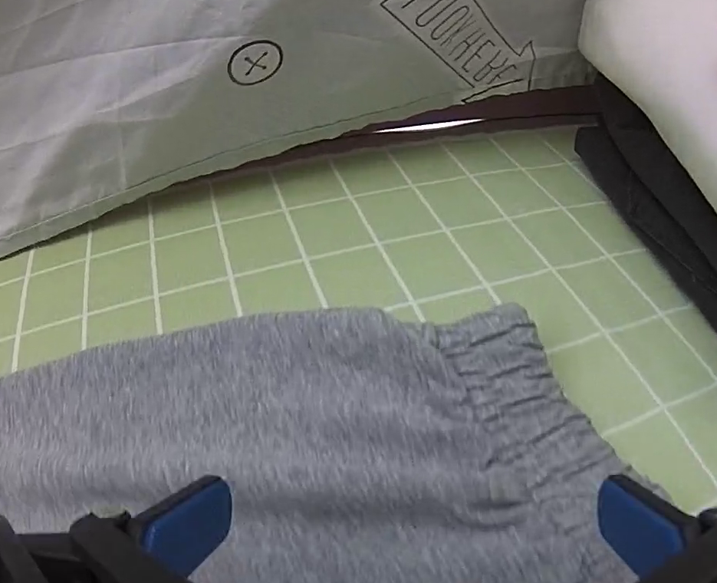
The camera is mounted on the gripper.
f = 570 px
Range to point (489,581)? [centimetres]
15.4 centimetres
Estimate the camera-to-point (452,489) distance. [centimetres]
17.3 centimetres
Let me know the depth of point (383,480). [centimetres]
17.6 centimetres
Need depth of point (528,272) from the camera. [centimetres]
27.8 centimetres
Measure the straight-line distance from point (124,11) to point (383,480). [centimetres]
25.2 centimetres
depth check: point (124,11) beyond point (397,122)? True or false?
False
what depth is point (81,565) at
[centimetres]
7.6 centimetres
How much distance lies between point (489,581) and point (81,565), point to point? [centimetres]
12.3 centimetres
